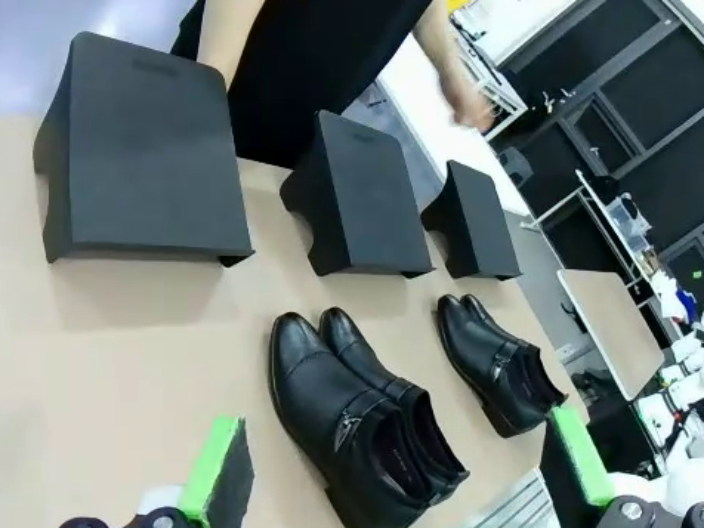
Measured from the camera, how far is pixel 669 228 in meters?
4.09

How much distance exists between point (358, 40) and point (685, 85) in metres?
4.36

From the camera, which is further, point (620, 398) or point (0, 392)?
point (620, 398)

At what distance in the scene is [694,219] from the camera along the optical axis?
391.7 centimetres

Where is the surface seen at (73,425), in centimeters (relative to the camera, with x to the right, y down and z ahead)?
(-23.8, 13.3, 39.8)

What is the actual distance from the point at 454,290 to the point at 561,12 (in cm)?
446.7

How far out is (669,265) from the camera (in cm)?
410.2

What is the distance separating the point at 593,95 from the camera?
14.581 ft

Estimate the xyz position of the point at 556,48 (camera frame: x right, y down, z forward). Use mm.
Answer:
(1927, -2095, 4607)

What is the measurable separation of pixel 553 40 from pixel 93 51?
5046 mm

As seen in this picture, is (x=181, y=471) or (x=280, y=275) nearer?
(x=181, y=471)

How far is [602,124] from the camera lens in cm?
442.9

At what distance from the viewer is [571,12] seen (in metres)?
4.42

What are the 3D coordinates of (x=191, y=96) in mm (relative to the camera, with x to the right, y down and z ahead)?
(-190, -195, 590)

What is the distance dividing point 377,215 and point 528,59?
15.618ft

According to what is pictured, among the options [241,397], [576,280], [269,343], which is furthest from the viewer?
[576,280]

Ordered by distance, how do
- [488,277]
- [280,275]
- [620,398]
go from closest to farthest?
[280,275], [488,277], [620,398]

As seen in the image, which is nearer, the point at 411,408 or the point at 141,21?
the point at 411,408

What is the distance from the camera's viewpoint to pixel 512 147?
16.710 feet

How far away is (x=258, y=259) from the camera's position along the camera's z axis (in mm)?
686

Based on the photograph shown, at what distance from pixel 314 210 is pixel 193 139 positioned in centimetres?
23.7

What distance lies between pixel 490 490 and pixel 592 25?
15.977 ft

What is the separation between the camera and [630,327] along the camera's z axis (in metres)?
2.37
